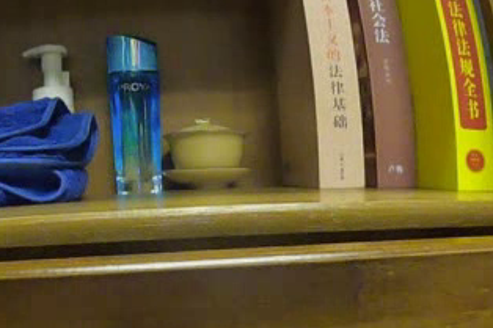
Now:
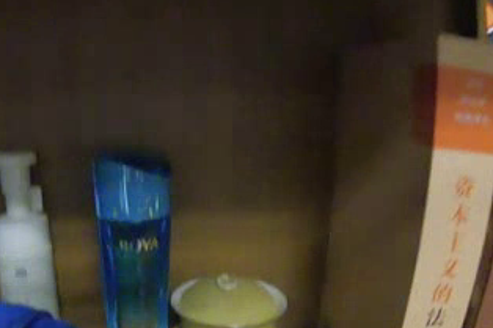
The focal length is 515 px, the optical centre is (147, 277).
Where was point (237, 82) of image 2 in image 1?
[199, 9]
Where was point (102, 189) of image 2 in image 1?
[110, 53]
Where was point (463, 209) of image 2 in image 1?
[329, 6]
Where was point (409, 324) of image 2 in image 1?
[317, 80]
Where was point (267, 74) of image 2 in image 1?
[219, 3]
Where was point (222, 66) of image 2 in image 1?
[188, 0]
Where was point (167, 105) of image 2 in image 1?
[154, 24]
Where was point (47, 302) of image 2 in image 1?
hidden
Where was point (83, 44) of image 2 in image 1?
out of view
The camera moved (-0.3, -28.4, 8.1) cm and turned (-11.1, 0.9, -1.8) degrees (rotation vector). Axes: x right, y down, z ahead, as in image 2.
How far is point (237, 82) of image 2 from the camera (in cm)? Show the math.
In image 1: (199, 9)
Lens distortion: too large to triangulate
Depth: about 37.2 cm
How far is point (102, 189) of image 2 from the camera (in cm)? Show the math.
In image 1: (110, 53)
Lens distortion: too large to triangulate
Depth: about 34.7 cm
